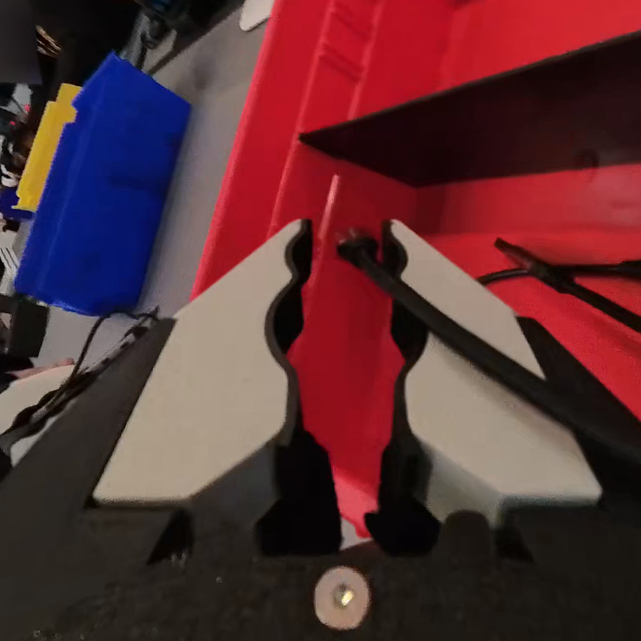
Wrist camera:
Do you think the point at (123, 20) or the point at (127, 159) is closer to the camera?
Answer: The point at (127, 159).
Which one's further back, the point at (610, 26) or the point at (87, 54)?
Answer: My answer is the point at (87, 54).
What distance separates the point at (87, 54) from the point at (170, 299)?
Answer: approx 100.9 centimeters
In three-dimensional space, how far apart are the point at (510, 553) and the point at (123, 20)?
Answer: My estimate is 158.1 centimeters.
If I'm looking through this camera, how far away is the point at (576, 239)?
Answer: Maybe 17.7 centimeters.
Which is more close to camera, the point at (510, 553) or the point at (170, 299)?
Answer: The point at (510, 553).
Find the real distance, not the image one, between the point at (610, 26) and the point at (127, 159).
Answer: It's about 50.3 centimeters.
